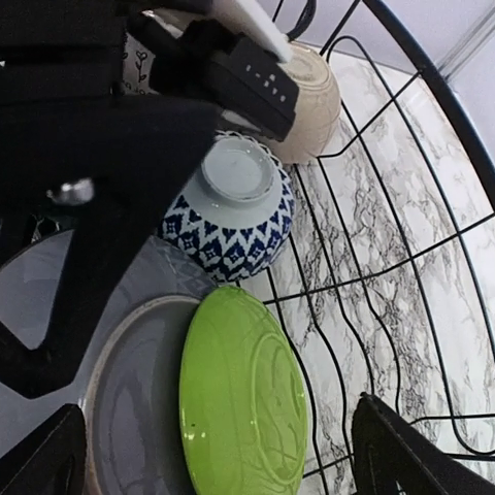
### Compared with the tan mug at column 309, row 87, does the blue-and-white patterned mug at column 232, row 206 have more room between it and the photo's top edge?
yes

### If you flipped this picture across its horizontal axis, on which side of the blue-and-white patterned mug at column 232, row 206 would the tan mug at column 309, row 87 be: right or left?
right

### If the column index for the blue-and-white patterned mug at column 232, row 206 were accidentally copied from the tan mug at column 309, row 87, would it be too small or too large, with columns numbered left to right?
too large

